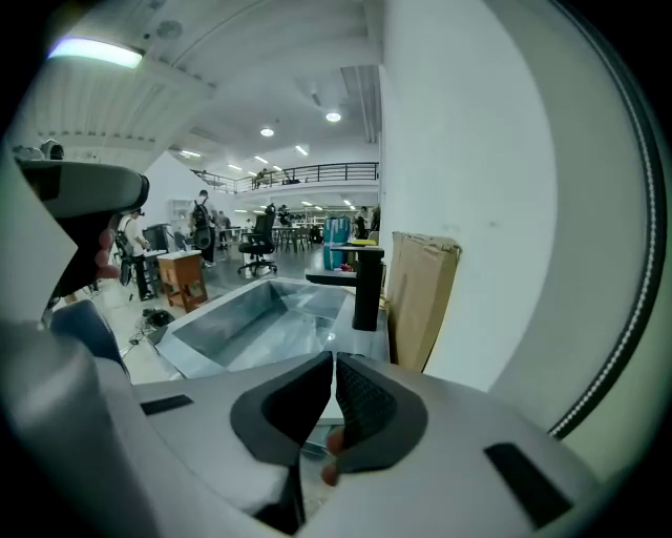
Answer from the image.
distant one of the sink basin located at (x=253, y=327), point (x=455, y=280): The sink basin located at (x=253, y=327).
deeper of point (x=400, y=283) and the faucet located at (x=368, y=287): Point (x=400, y=283).
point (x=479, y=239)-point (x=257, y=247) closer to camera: Point (x=479, y=239).
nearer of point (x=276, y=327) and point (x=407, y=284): Point (x=407, y=284).
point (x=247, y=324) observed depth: 20 inches.
